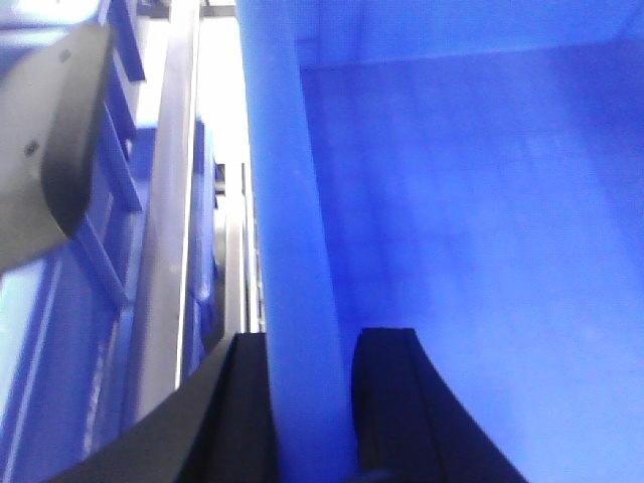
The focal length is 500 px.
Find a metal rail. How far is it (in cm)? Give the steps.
Position in the image: (165, 232)
Edges: (149, 209), (190, 211)
Apparent span = √((190 − 149)² + (211 − 209)²) = 41 px
Real span ≈ 3.5 cm
Distance = focal length × real span / apparent span = 500 × 3.5 / 41 = 42.7 cm
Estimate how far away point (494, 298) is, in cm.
26.7
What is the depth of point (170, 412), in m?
0.082
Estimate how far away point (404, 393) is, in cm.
8.6
